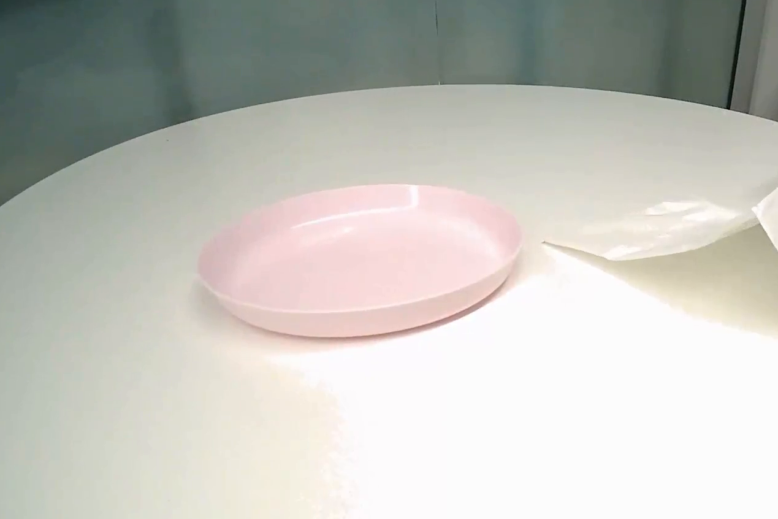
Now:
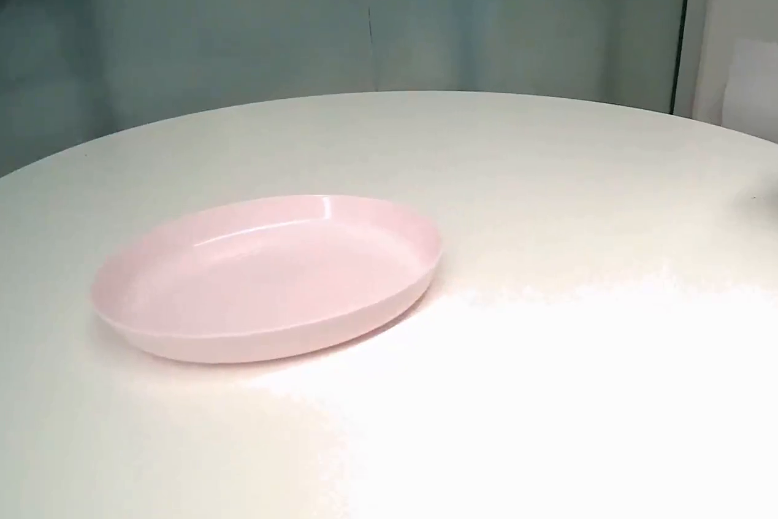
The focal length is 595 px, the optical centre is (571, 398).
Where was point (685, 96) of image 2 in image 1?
[742, 90]
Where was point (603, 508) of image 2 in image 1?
[677, 479]
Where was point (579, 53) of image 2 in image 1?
[637, 46]
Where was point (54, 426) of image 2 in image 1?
[167, 390]
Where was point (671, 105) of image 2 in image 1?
[729, 100]
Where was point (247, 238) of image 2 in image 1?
[334, 225]
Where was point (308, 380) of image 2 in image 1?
[402, 356]
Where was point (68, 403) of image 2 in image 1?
[178, 370]
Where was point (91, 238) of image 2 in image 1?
[183, 220]
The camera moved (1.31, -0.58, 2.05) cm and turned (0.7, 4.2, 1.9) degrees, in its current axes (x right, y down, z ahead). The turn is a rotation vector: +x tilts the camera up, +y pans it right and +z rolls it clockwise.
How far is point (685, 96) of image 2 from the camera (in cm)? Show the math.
Same point in image 1: (742, 90)
Lens distortion: too large to triangulate
Depth ≈ 205.9 cm
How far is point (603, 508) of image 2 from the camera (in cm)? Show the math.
Same point in image 1: (677, 479)
Lens distortion: small
With the camera's turn undone = (677, 479) rotated by (-0.7, -4.2, -1.9) degrees = (635, 483)
Shift in x = 635 - 603 = 32 px
Pixels from centre = 635 - 571 = 64 px
Depth = (focal length * move right - pixels from centre * move ahead) / shift = (595 * 1.31 - 64 * 2.05) / 32 = (779.45 - 131.2) / 32 = 648.25 / 32 = 20.3 cm
